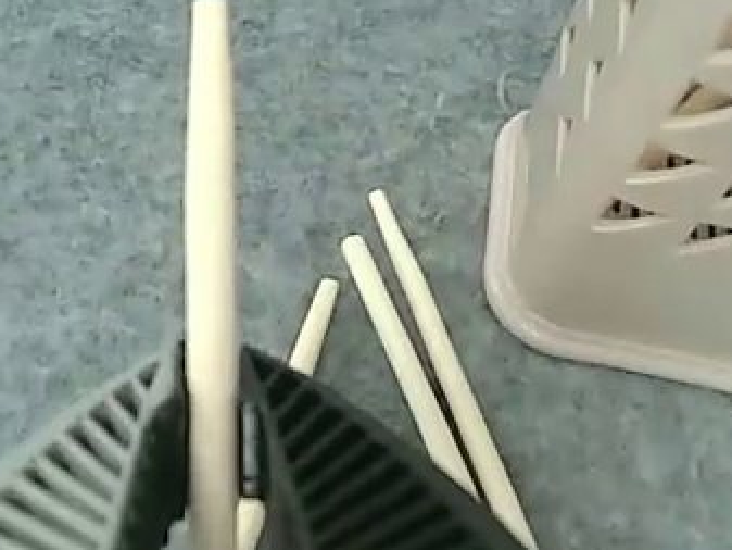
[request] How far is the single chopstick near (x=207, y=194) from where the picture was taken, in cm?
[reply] about 13.0 centimetres
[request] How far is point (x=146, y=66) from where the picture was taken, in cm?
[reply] about 25.1 centimetres
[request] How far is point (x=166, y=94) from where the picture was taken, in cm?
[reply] about 24.7 centimetres
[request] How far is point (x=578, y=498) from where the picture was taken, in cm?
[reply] about 21.0 centimetres
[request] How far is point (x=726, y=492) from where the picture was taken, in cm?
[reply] about 21.6 centimetres
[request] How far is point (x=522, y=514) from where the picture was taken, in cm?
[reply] about 20.5 centimetres
